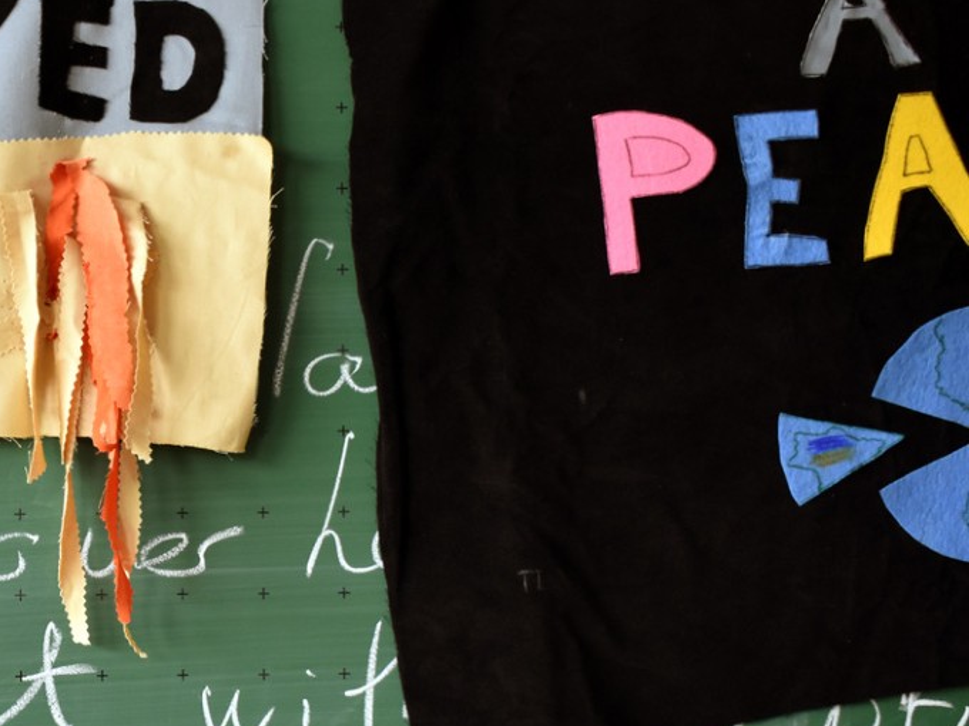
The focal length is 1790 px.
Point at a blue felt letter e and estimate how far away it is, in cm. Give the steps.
Pixel: (774, 190)
Edge pixels: (767, 111), (780, 265)
Size in pixels = sqrt((780 - 767)**2 + (265 - 111)**2) = 155 px
Physical size ~ 9.5 cm
Distance from the camera = focal length * physical size / size in pixels = 1790 * 9.5 / 155 = 109.7 cm
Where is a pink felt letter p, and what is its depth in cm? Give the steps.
Pixel: (643, 171)
Edge pixels: (609, 271), (667, 116)
Size in pixels = sqrt((667 - 609)**2 + (271 - 116)**2) = 165 px
Physical size ~ 10.1 cm
Distance from the camera = focal length * physical size / size in pixels = 1790 * 10.1 / 165 = 109.6 cm
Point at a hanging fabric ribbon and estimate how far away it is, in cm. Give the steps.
Pixel: (86, 356)
Edge pixels: (73, 160), (141, 655)
Size in pixels = sqrt((141 - 73)**2 + (655 - 160)**2) = 500 px
Physical size ~ 29.8 cm
Distance from the camera = focal length * physical size / size in pixels = 1790 * 29.8 / 500 = 106.7 cm
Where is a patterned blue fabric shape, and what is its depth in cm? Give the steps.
Pixel: (825, 453)
Edge pixels: (783, 461), (901, 437)
Size in pixels = sqrt((901 - 783)**2 + (461 - 437)**2) = 120 px
Physical size ~ 7.5 cm
Distance from the camera = focal length * physical size / size in pixels = 1790 * 7.5 / 120 = 111.9 cm
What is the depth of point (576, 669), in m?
1.098
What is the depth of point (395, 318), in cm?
108.9
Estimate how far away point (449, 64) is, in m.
1.082
